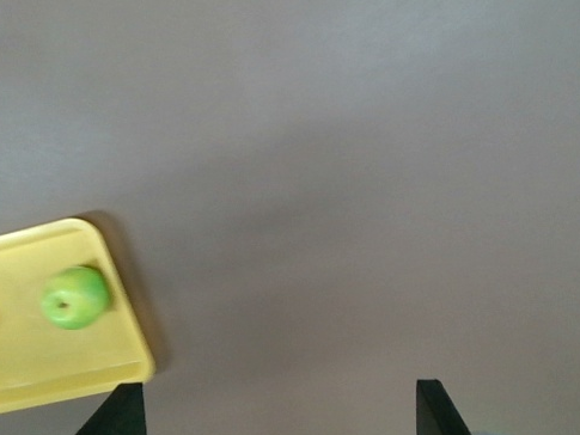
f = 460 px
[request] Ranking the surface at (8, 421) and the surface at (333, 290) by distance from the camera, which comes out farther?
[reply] the surface at (8, 421)
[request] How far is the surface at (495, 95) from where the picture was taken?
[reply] 54.6cm
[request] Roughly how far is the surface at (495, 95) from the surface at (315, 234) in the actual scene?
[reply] 28.4cm
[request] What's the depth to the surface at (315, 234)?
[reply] 62.0cm
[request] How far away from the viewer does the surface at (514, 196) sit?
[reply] 57.6cm
